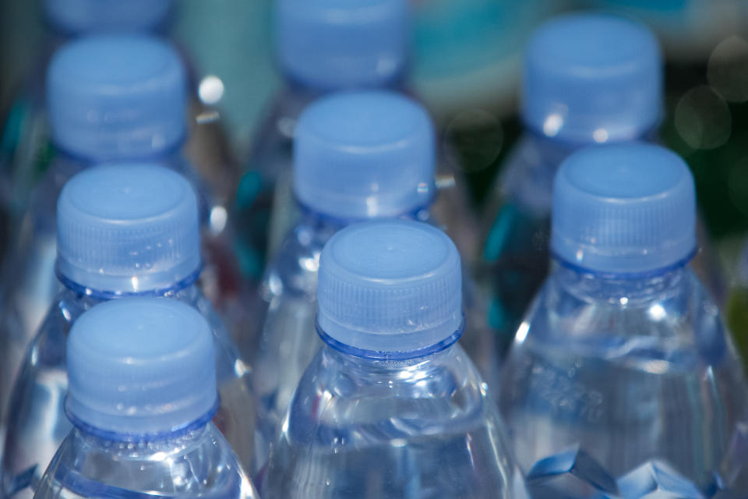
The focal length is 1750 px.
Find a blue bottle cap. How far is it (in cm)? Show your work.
Position in the image: (140, 368)
Edge pixels: (68, 374), (213, 360)
Apparent span = √((213 − 68)² + (374 − 360)²) = 146 px
Actual span ≈ 3.0 cm
Depth = focal length × actual span ÷ apparent span = 1750 × 3.0 ÷ 146 = 36.0 cm
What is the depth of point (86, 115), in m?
0.441
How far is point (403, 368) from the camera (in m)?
0.383
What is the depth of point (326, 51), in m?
0.483
